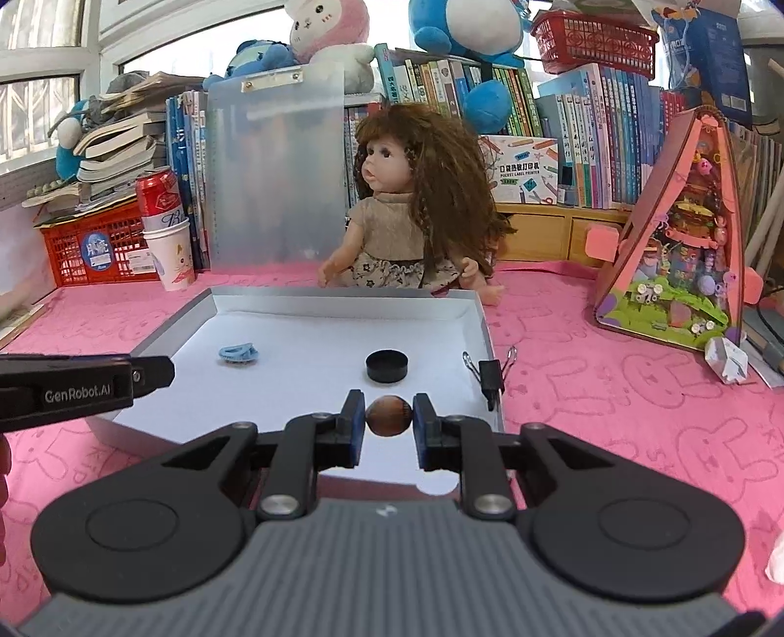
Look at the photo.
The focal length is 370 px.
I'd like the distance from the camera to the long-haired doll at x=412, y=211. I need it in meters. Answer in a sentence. In camera coordinates, the long-haired doll at x=412, y=211 has a depth of 0.403 m.
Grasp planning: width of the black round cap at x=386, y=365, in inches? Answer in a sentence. The width across the black round cap at x=386, y=365 works out to 1.3 in.
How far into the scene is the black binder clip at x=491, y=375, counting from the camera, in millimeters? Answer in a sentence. From the lens, the black binder clip at x=491, y=375 is about 237 mm away.
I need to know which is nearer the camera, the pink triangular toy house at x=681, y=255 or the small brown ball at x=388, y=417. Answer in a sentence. Of the pink triangular toy house at x=681, y=255 and the small brown ball at x=388, y=417, the shallower in depth is the small brown ball.
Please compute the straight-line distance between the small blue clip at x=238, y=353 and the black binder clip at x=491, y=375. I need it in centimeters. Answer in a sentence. Taking depth into account, the small blue clip at x=238, y=353 and the black binder clip at x=491, y=375 are 21.4 cm apart.
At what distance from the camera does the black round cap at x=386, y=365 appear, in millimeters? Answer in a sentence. The distance from the camera to the black round cap at x=386, y=365 is 287 mm.
